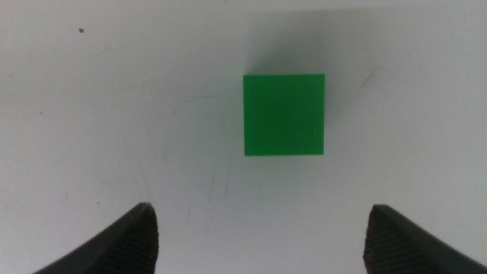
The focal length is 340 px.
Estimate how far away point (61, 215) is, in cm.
26.1
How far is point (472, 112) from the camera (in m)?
0.25
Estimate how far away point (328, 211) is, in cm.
25.8
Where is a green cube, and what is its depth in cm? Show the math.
Location: (283, 97)
Endpoints: (284, 74), (284, 154)
Size in pixels = 154 − 74 = 80 px
Physical size ≈ 4.7 cm
Depth = focal length × physical size ÷ size in pixels = 340 × 4.7 ÷ 80 = 20.0 cm
